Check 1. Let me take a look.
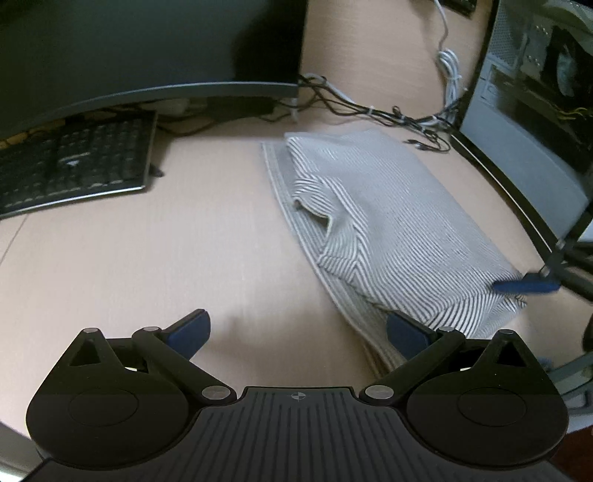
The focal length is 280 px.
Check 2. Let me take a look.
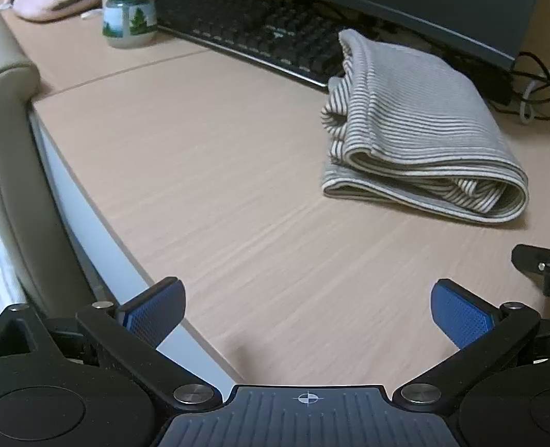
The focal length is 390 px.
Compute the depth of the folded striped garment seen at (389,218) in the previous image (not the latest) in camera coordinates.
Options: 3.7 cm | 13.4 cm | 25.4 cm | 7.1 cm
25.4 cm

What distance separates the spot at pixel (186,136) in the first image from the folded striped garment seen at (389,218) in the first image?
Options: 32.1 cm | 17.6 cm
32.1 cm

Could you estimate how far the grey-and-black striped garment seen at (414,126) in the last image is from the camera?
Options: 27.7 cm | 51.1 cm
27.7 cm

